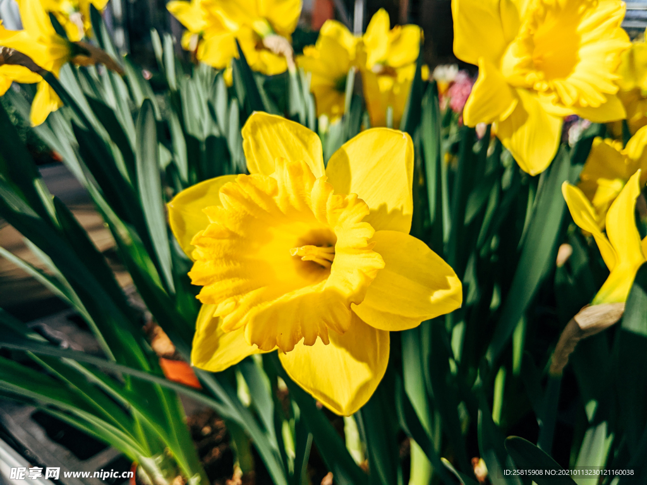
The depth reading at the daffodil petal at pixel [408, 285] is 13.1 cm.
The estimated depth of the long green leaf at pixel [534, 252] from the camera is 15.6 cm.
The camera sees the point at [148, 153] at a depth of 16.2 cm.
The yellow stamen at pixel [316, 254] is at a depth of 15.9 cm.
